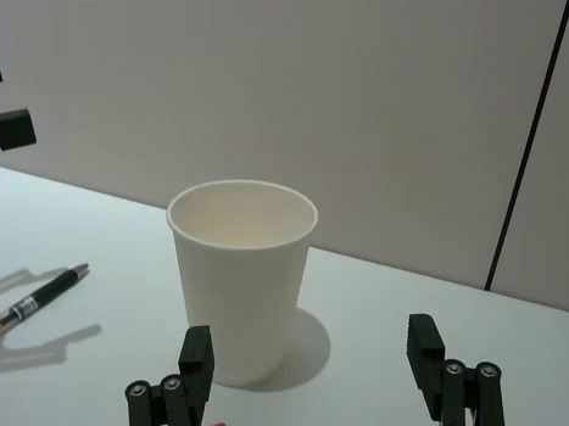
**Question:** Give me the longest visible dimension of the cup.
**Answer:** 5.3 inches

**Question:** Estimate depth: the cup.
**Answer:** 13.3 inches

**Question:** is the cup over 4 inches wide
(Y/N)
**Answer:** N

